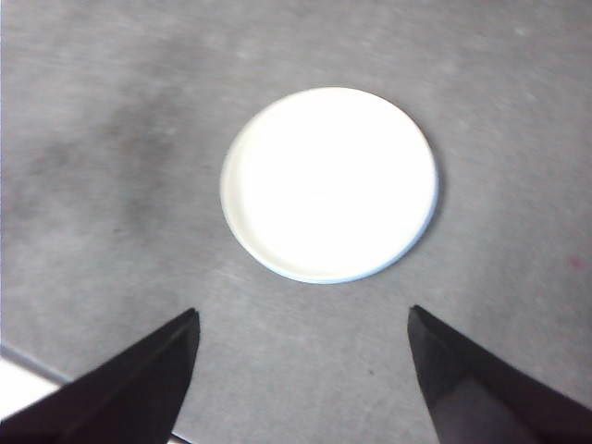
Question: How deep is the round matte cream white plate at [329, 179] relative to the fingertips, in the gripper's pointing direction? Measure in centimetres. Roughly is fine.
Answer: approx. 31 cm

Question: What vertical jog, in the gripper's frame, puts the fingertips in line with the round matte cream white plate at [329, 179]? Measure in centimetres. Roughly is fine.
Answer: 4 cm down

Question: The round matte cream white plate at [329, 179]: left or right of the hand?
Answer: right

